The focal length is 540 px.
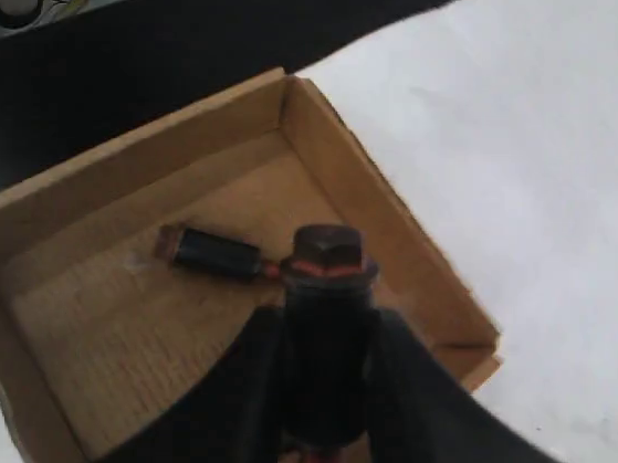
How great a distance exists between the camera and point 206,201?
0.826 ft

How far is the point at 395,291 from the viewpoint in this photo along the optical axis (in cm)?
25.9

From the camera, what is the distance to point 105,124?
0.835 ft

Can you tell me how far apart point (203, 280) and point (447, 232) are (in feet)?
0.412

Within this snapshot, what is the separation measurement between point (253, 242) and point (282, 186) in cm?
3.2

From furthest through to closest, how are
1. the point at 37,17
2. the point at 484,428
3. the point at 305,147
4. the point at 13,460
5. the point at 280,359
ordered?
1. the point at 37,17
2. the point at 305,147
3. the point at 13,460
4. the point at 280,359
5. the point at 484,428

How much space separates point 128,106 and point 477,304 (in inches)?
7.19

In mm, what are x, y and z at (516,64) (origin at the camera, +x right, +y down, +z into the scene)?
(126, -101, 326)

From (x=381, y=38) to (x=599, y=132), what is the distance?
0.144m

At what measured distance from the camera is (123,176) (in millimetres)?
229

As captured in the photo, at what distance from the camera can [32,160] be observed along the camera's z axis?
0.795 feet

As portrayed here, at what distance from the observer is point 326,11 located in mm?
303

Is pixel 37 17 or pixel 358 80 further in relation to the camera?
pixel 37 17

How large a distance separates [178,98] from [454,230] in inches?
6.11

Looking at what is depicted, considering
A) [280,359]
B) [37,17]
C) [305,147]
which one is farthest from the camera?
[37,17]

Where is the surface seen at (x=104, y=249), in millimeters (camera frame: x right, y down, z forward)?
(-87, 7, 235)

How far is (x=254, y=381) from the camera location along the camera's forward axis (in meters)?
0.086

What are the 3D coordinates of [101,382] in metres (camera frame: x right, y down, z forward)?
(-0.081, 0.059, 0.221)

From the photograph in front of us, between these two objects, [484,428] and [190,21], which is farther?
[190,21]

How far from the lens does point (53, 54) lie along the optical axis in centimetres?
25.8

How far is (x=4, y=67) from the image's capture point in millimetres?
250

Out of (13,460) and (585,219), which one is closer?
(13,460)

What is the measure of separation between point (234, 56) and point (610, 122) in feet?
0.753
